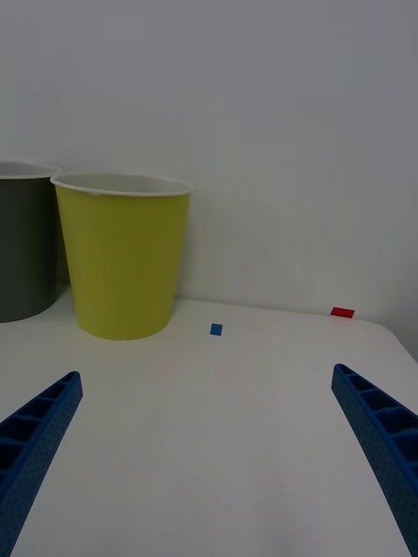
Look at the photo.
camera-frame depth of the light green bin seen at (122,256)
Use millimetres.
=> 465 millimetres or so.
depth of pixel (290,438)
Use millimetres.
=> 367 millimetres or so.
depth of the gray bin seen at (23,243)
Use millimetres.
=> 513 millimetres or so.
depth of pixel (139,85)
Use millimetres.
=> 541 millimetres or so.
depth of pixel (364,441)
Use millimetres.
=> 115 millimetres or so.
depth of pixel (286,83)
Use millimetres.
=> 505 millimetres or so.
